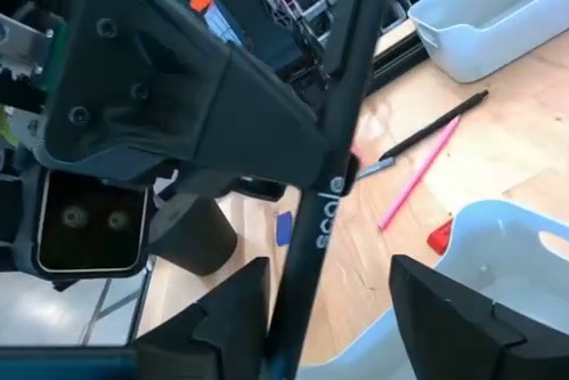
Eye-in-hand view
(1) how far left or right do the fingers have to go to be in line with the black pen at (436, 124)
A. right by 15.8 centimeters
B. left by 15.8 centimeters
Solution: A
